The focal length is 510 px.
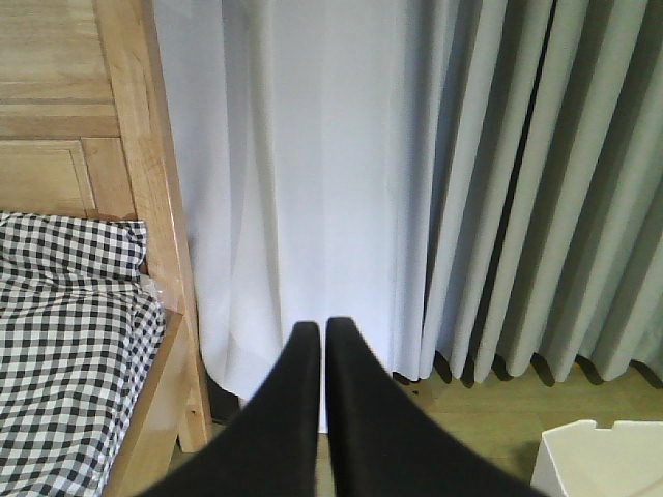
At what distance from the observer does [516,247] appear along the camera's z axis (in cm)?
113.2

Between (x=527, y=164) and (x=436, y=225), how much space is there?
22.4cm

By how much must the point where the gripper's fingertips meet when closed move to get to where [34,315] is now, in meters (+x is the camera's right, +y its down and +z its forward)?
(-0.399, 0.093, 0.599)

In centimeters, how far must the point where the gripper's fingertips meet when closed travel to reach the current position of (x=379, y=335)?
98.1

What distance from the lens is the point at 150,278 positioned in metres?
0.921

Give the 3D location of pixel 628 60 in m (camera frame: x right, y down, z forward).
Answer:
(0.569, -0.310, 0.962)

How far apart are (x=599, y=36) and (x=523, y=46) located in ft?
0.487

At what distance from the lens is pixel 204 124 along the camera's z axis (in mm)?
935

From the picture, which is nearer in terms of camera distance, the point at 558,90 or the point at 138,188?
the point at 138,188

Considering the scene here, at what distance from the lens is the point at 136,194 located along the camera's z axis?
85.2cm

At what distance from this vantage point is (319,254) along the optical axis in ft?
3.283

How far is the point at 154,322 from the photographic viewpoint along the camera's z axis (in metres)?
0.851

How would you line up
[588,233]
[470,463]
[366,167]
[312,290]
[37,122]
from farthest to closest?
[588,233] → [312,290] → [366,167] → [37,122] → [470,463]

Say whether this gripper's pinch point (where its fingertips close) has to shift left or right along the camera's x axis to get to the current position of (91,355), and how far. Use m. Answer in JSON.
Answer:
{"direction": "left", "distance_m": 0.306}

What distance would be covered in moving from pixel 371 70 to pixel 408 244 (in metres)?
0.412

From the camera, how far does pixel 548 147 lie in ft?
3.376

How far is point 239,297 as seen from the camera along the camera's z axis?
1.026 m

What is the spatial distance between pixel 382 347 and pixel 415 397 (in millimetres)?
326

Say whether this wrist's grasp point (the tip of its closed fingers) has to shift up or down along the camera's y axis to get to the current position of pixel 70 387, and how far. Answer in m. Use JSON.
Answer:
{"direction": "down", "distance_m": 0.172}

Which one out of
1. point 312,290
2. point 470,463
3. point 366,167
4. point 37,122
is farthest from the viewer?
point 312,290

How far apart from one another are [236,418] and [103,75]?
0.794 meters

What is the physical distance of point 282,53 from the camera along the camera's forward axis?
82.0cm

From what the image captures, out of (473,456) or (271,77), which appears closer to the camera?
(473,456)

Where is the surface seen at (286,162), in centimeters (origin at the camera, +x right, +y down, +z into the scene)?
(-6.1, -11.4, 89.6)

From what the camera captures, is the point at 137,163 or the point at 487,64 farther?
the point at 487,64

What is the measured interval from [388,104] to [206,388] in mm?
717

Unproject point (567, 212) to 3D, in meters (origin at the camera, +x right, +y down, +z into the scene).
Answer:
(0.524, -0.030, 1.106)
